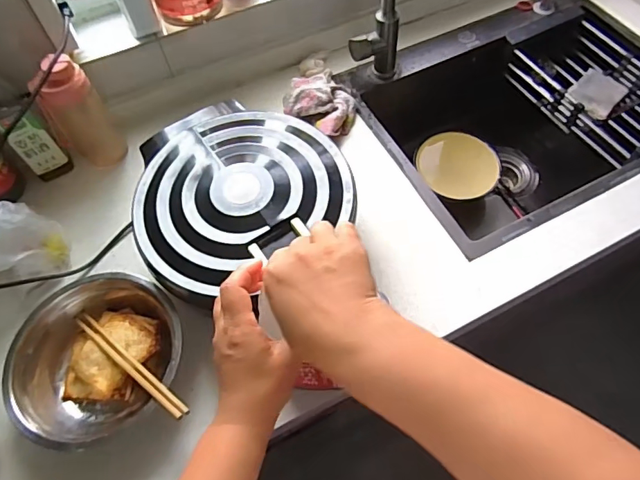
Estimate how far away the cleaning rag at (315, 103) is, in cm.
87.7
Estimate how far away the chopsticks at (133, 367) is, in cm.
61.4
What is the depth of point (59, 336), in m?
0.604
